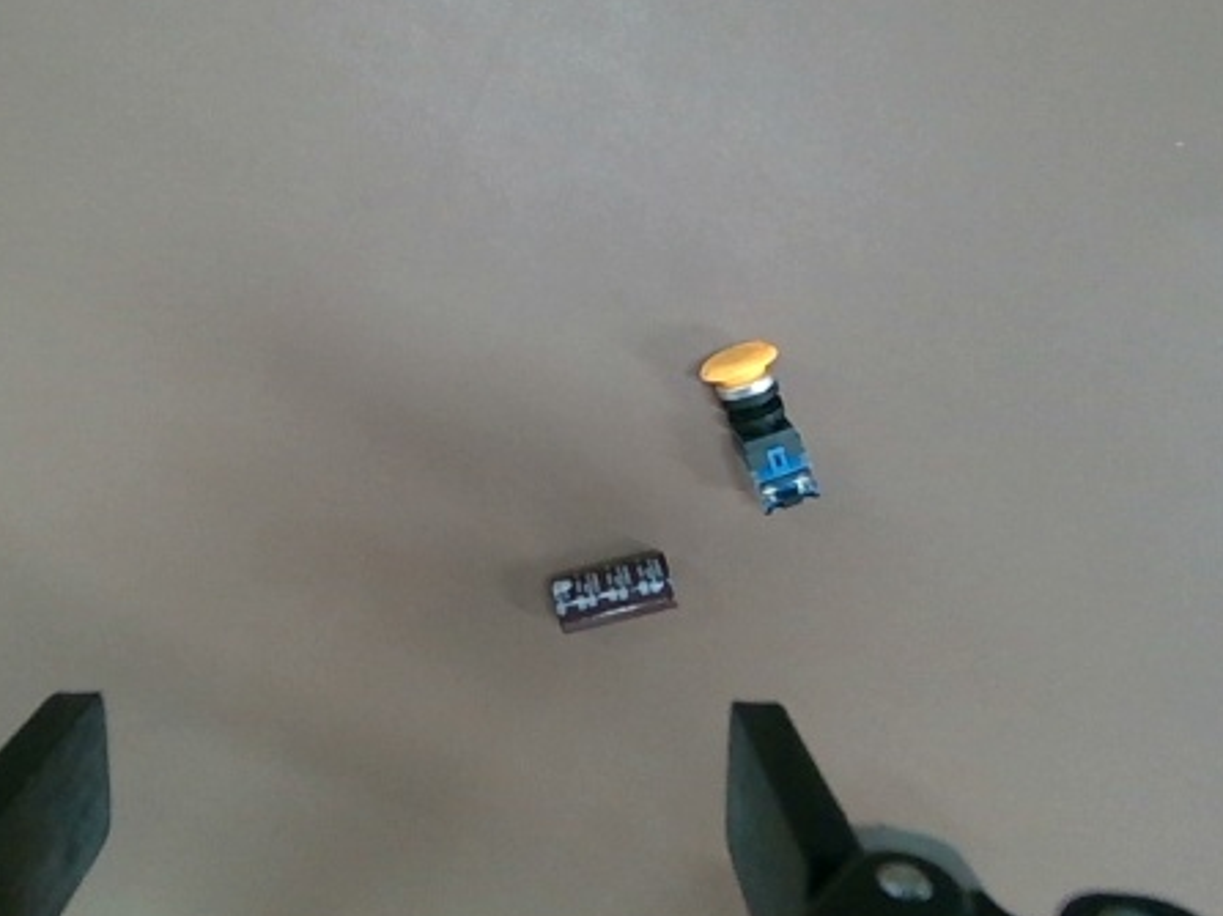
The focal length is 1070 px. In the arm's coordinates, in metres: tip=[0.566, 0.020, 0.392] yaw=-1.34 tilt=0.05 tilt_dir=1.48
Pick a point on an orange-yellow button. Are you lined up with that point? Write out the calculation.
Orange-yellow button: pixel (739, 366)
Where the gripper would land: (509, 381)
Gap right in the picture ≈ 0.113 m
Gap up in the picture ≈ 0.012 m
Picture right, in the arm's axes = (cos(yaw), sin(yaw)) = (cos(-1.34), sin(-1.34)) = (0.229, -0.973)
Picture up, in the arm's axes = (-sin(yaw), cos(yaw)) = (0.973, 0.229)
Move = gap right · picture right + gap up · picture up = 0.113 · (0.229, -0.973) + 0.012 · (0.973, 0.229) = (0.038, -0.107) m
Goal = tip + move = (0.566, 0.020) + (0.038, -0.107) = (0.604, -0.087) m
Length of the move = √(0.038² + (-0.107)²) = 0.114 m
Lined up (within 0.02 m)? 0.114 ≥ 0.02, so no
